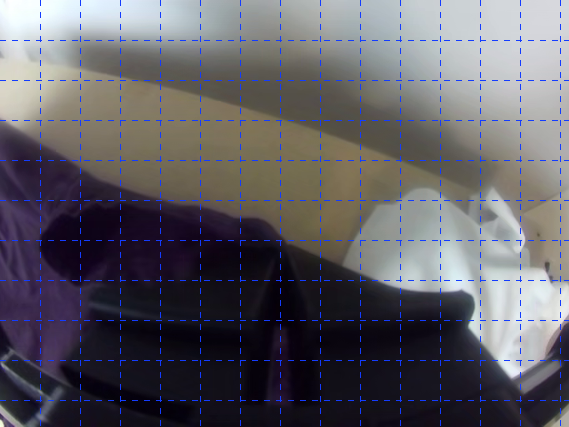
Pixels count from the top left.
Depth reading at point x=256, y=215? Roughly 24 cm from the viewpoint.
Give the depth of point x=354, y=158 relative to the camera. Somewhere near 27 cm.
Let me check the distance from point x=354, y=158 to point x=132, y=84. Roughly 29 cm in a straight line.
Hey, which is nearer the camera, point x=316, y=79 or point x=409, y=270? Point x=409, y=270 is nearer the lens.
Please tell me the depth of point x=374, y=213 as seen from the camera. The camera is 24 cm from point x=374, y=213.
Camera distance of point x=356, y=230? 25 cm, roughly.
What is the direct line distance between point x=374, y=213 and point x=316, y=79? The distance is about 16 cm.
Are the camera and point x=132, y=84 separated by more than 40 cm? no
